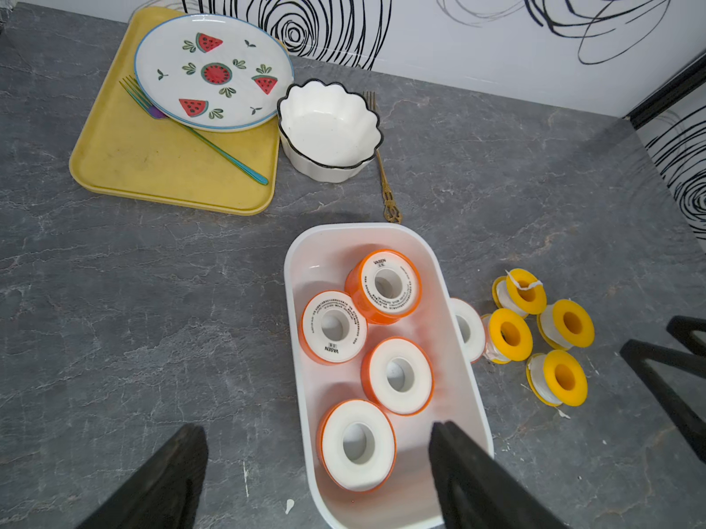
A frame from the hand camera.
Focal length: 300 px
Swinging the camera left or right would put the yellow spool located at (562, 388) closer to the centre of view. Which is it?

right

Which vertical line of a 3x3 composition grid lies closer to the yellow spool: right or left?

right

